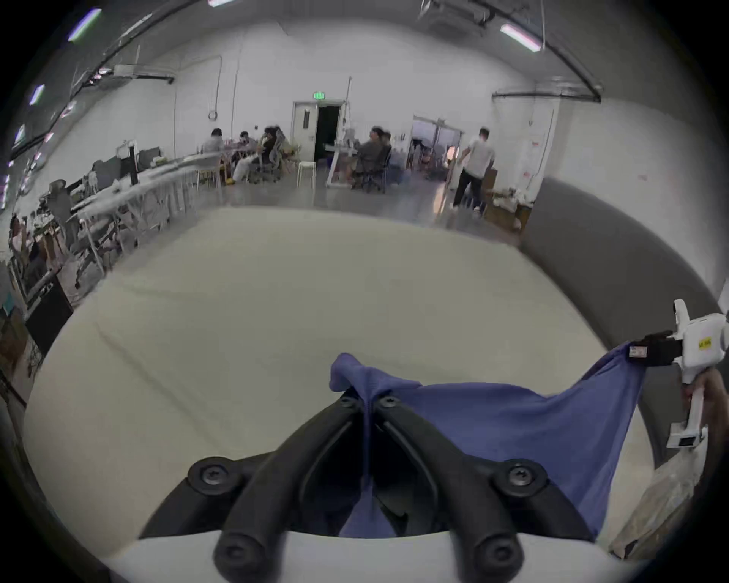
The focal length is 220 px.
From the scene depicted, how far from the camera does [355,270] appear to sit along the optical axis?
637 mm

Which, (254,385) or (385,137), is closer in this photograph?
(254,385)

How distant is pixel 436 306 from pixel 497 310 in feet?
0.74

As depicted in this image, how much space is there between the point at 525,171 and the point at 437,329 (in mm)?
8356

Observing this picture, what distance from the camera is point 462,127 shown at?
5018 mm

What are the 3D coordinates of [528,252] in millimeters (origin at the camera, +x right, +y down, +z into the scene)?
(970, -233, 1033)

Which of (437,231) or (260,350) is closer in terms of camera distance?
(260,350)

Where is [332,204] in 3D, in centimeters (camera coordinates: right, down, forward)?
(-46.9, -125.8, 289.9)

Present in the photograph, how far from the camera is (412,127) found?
16.753ft

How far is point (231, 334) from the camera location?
1.254ft

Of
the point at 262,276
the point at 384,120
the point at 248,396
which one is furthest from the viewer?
the point at 384,120

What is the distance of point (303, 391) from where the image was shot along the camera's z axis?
0.33 metres

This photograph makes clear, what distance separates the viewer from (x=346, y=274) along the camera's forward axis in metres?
0.61

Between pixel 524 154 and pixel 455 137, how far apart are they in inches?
108.83

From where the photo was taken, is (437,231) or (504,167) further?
(504,167)

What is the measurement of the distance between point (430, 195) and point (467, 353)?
5.32 meters

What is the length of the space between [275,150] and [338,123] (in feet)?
9.29

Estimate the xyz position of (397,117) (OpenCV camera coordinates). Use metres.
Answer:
(0.939, -5.075, 4.904)

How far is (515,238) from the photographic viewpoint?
3.54 metres

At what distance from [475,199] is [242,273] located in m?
5.54

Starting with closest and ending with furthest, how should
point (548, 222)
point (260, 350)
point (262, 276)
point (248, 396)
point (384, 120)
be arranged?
point (248, 396) < point (260, 350) < point (262, 276) < point (548, 222) < point (384, 120)

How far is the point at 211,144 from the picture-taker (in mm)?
2803

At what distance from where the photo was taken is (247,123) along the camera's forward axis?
4509 millimetres
